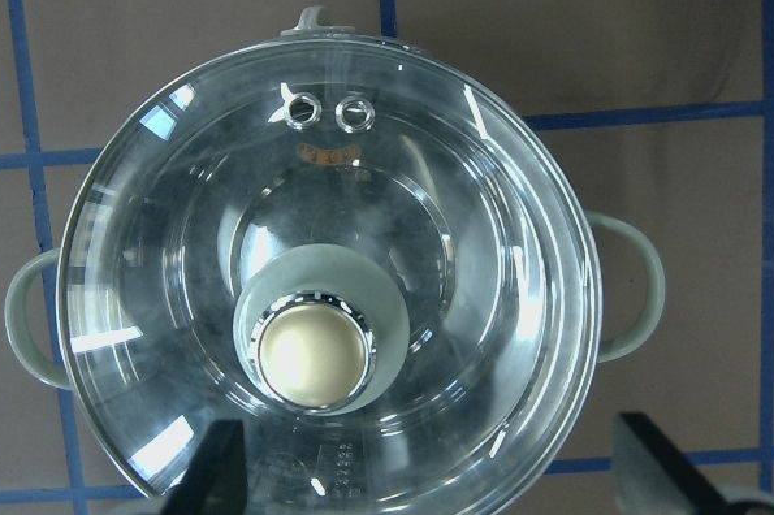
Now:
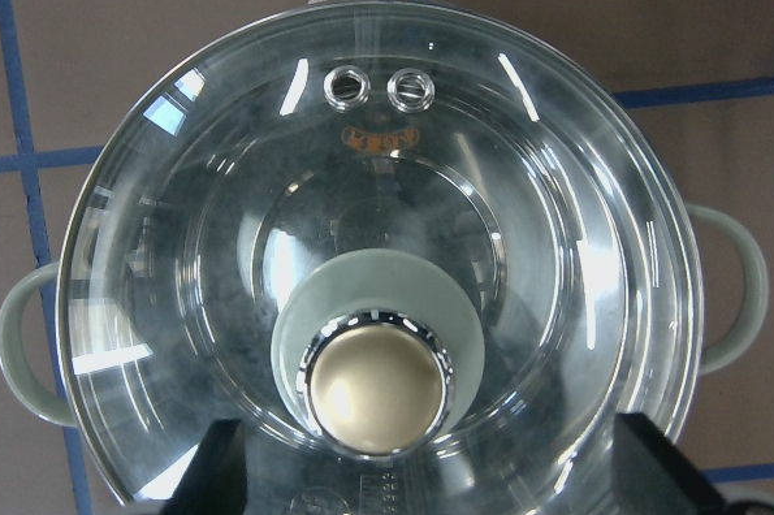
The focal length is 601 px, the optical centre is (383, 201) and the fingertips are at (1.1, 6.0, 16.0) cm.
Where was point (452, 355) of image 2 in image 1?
[378, 333]
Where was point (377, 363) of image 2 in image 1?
[315, 334]
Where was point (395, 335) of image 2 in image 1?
[332, 313]
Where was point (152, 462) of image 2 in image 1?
[143, 431]
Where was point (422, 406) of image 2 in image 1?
[349, 370]
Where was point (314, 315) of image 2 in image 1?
[267, 294]
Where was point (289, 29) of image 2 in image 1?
[256, 60]
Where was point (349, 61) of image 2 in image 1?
[306, 88]
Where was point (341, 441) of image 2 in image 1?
[283, 396]
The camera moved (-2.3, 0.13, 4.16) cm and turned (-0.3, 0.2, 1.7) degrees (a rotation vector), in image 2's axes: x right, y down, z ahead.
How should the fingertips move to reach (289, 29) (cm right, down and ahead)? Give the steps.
Same point in image 1: (256, 60)
Lens distortion: small
Without the rotation = (256, 60) rotated by (0.3, -0.2, -1.7) degrees = (249, 60)
Parallax in x = 249 - 289 = -40 px
Pixels from centre = 249 - 383 = -134 px
Depth = (focal length * move right - pixels from centre * move ahead) / parallax = (601 * (-2.3) - (-134) * 4.16) / (-40) = (-1382.3 - (-557.44)) / (-40) = -824.86 / (-40) = 20.6 cm
Right of the camera = (x - centre x) * depth / focal length = (289 - 383) * 20.6 / 601 = -3.2 cm
Down from the camera = (y - centre y) * depth / focal length = (29 - 201) * 20.6 / 601 = -5.9 cm
From the fingertips = (right, down, depth) - fingertips = (-3.2, -5.9, 20.6) - (1.1, 6.0, 16.0) = (-4.3, -11.9, 4.6) cm
Is that point where the fingertips would close? no
